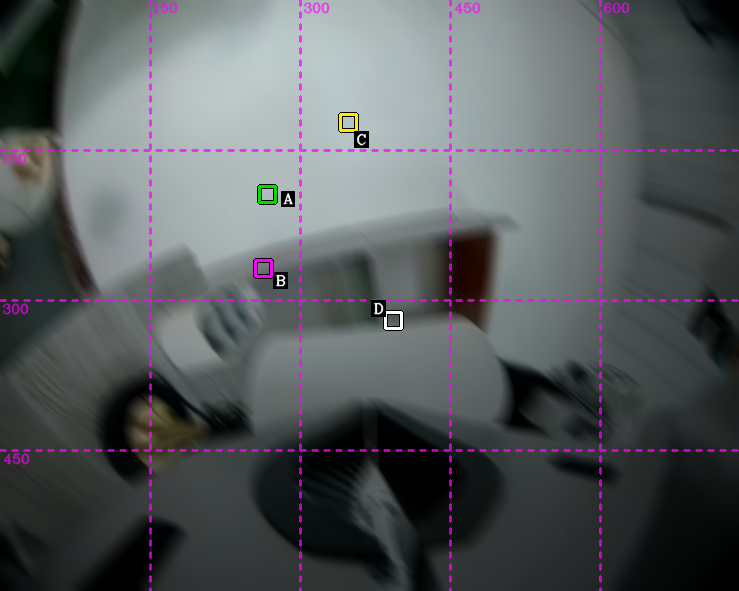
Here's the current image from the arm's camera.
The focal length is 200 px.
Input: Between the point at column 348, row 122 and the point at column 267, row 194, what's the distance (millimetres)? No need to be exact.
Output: Approximately 195 mm.
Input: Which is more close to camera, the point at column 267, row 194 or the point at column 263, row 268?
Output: The point at column 263, row 268.
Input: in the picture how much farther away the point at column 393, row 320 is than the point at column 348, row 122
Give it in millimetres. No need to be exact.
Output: Approximately 182 mm.
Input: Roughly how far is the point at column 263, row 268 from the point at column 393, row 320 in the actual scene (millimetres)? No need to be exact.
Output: Approximately 321 mm.
